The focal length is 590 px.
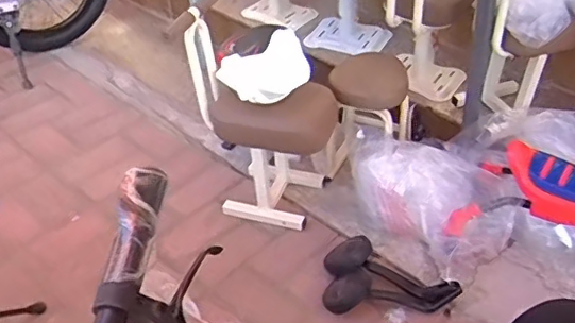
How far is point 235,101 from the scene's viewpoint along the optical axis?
1.219 meters

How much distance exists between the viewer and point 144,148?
1.618 meters

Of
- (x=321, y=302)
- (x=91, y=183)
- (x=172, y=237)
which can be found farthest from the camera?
(x=91, y=183)

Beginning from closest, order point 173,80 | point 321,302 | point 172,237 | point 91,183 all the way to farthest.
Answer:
point 321,302 → point 172,237 → point 91,183 → point 173,80

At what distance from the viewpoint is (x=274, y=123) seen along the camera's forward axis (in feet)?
3.963

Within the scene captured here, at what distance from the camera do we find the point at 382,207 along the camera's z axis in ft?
4.256

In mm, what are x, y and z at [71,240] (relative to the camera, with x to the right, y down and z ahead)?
(-480, 177, 1389)

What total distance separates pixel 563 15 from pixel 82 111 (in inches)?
51.58

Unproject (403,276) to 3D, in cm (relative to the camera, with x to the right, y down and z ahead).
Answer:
(24.6, 24.5, 124.4)

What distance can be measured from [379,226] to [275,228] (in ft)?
0.790

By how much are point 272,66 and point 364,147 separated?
284 millimetres

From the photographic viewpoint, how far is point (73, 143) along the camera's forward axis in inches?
64.31

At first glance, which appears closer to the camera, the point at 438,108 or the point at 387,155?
the point at 387,155

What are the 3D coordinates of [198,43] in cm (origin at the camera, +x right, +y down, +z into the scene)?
(-18.1, -24.3, 123.4)

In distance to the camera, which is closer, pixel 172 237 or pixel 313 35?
pixel 172 237

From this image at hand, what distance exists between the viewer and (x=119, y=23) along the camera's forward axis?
7.293ft

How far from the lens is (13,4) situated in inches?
70.85

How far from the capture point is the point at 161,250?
1354mm

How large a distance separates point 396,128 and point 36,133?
0.969 metres

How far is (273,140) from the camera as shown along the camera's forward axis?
4.016ft

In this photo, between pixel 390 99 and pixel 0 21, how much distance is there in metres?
1.195

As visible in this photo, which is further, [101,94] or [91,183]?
[101,94]

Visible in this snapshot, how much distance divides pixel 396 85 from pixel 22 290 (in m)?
0.914
